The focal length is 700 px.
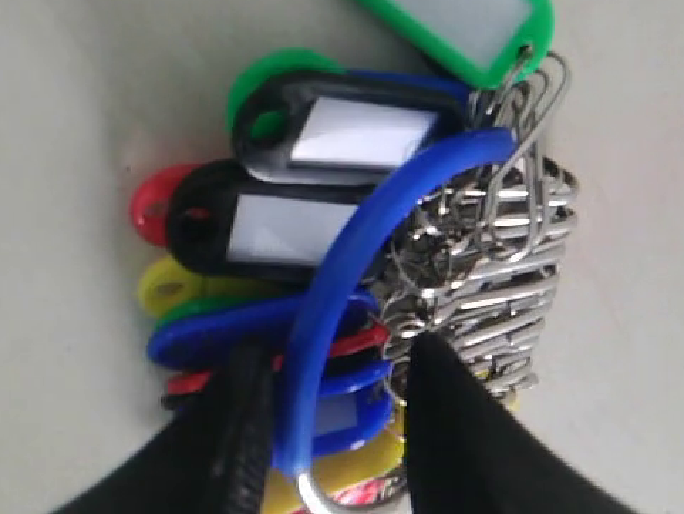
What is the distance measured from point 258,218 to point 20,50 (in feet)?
0.155

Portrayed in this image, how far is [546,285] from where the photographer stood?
16.2 centimetres

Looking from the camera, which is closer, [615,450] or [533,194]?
[533,194]

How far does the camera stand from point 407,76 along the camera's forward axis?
128mm

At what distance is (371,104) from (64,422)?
9.3cm

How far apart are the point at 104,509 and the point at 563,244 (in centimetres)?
12.2

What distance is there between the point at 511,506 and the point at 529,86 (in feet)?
0.324

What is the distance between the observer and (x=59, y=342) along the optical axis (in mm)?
142

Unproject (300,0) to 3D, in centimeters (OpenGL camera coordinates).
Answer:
(-0.8, 4.7, -12.5)

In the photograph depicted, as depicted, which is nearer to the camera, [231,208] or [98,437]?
[231,208]

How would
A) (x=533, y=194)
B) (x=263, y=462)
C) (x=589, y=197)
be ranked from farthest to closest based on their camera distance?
(x=589, y=197)
(x=533, y=194)
(x=263, y=462)

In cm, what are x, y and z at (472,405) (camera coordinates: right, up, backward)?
(1.7, -1.9, -9.4)

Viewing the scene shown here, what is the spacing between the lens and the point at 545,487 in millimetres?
76

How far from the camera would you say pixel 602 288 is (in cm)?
19.2

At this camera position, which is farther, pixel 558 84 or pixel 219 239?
pixel 558 84

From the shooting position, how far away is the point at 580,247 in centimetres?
18.1

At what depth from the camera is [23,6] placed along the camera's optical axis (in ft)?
0.362

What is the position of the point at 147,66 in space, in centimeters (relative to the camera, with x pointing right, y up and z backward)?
(-3.4, 3.3, -12.2)

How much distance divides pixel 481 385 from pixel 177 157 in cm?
7.0

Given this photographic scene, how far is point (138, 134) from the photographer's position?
127mm

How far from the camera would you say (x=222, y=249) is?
124 millimetres

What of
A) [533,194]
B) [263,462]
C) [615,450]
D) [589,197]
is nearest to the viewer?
[263,462]

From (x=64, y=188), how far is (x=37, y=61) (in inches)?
0.91
